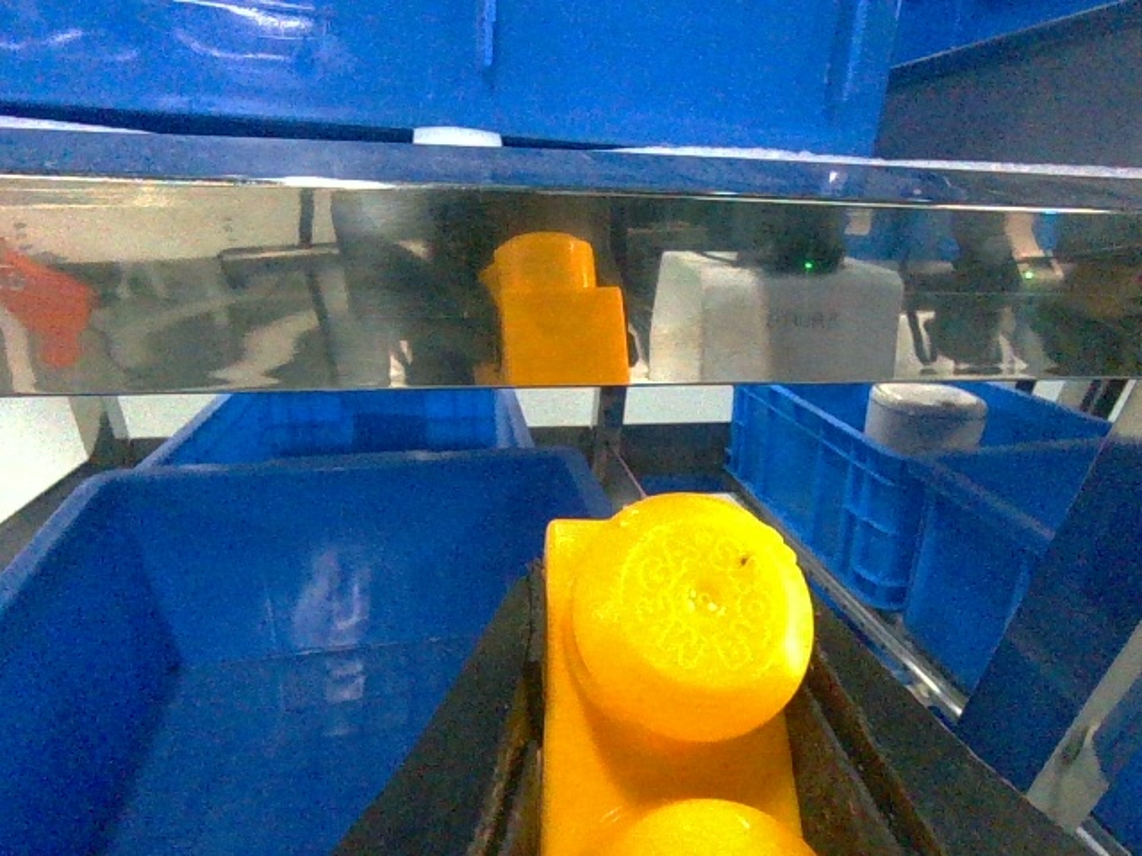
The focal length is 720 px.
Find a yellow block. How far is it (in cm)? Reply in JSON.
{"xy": [680, 610], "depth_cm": 7.1}
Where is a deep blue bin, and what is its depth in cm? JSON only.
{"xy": [181, 723], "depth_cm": 51.8}
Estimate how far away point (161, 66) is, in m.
0.17
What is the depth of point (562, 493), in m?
0.55
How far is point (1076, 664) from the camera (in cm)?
24.0
